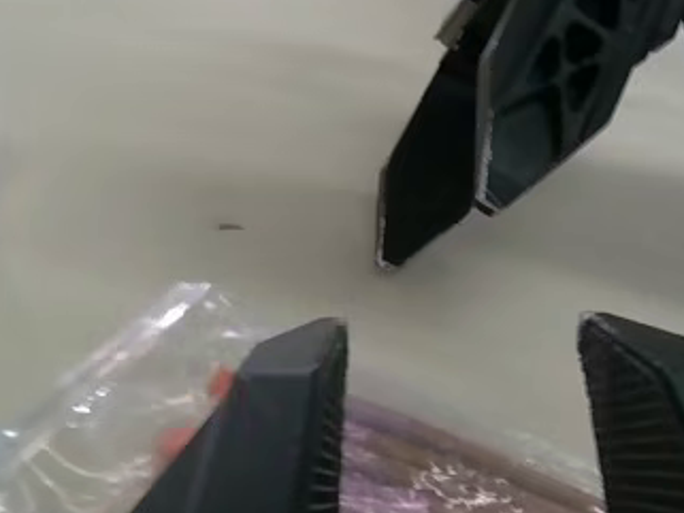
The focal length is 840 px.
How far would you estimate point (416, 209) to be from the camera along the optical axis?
0.778ft

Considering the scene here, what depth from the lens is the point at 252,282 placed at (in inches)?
9.00

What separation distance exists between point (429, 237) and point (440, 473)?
0.240 ft

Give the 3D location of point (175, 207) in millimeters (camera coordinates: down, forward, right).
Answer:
(-15, 250, -49)

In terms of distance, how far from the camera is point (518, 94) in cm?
17.5

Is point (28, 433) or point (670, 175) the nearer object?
point (28, 433)

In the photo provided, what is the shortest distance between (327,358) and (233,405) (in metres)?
0.013

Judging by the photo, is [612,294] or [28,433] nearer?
[28,433]

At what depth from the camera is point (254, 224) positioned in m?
0.248

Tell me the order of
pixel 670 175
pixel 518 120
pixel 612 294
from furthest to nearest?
pixel 670 175 > pixel 612 294 > pixel 518 120

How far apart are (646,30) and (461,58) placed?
61mm

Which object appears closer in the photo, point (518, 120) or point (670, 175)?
point (518, 120)

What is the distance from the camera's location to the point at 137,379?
19.7 cm

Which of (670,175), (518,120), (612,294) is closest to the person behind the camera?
(518,120)

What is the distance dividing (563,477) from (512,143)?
0.076m

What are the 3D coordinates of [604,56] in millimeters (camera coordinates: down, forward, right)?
(-44, 182, 57)

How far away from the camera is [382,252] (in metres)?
0.235

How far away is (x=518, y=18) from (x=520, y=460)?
0.323 feet

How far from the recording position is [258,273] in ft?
0.758

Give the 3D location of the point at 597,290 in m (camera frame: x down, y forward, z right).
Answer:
(0.010, 0.245, 0.075)

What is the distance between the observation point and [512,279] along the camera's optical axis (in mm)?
243

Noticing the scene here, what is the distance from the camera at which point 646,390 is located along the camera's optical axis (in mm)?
78
